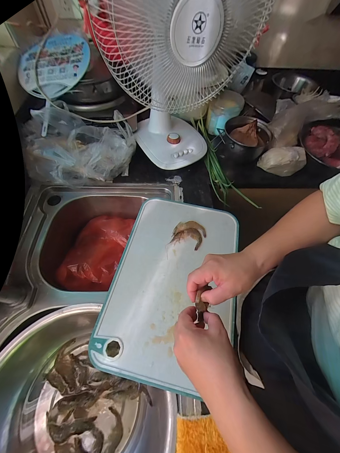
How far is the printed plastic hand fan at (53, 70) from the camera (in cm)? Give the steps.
Opposite edges: (18, 65), (89, 65)
True span: about 20.4 cm
Apparent span = 89 - 18 = 71 px
Focal length: about 180 px
Depth = focal length * true span / apparent span = 180 * 20.4 / 71 = 51.7 cm
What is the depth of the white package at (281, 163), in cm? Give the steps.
Opposite edges: (256, 163), (306, 160)
True span: about 16.2 cm
Apparent span = sqrt((306 - 256)^2 + (163 - 160)^2) = 50 px
Depth = focal length * true span / apparent span = 180 * 16.2 / 50 = 58.3 cm
